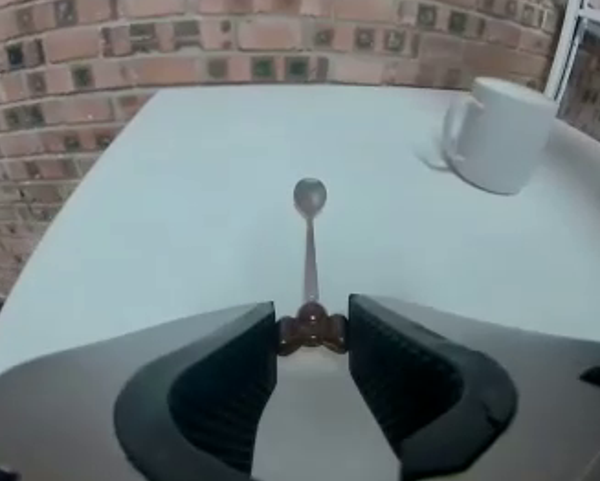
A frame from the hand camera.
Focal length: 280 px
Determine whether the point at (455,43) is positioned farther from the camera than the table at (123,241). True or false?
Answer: true
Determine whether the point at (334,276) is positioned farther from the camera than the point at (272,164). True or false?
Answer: false
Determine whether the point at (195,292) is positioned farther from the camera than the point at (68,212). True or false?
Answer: false
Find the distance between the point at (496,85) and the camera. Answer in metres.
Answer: ~0.186 metres
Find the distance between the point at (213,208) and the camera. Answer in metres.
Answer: ~0.210 metres
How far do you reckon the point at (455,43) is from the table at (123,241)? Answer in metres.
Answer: ~0.646 metres
